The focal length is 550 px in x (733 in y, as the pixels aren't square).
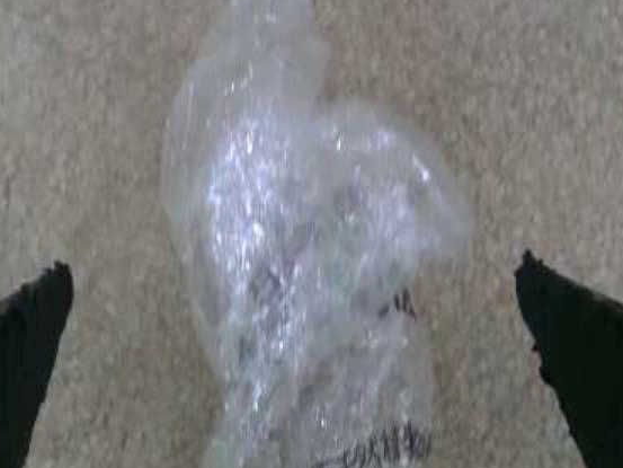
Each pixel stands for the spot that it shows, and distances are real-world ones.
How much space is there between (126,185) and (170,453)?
0.268 feet

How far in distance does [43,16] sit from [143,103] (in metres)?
0.058

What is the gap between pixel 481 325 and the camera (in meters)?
0.204

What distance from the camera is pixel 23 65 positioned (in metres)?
0.230

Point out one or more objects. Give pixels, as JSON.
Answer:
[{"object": "clear wrapper", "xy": [310, 352]}]

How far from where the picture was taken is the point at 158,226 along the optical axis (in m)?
0.214

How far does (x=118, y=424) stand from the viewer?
0.649 ft

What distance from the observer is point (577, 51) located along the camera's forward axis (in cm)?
22.6

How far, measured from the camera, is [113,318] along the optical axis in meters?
0.206

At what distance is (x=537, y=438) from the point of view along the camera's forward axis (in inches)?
7.72

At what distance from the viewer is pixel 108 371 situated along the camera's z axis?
202 mm

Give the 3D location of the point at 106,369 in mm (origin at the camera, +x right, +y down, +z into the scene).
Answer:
(-79, 39, 202)

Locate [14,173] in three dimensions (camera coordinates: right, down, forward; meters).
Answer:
(-0.124, -0.019, 0.220)

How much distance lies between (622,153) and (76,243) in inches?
8.21

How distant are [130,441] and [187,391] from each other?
26 mm
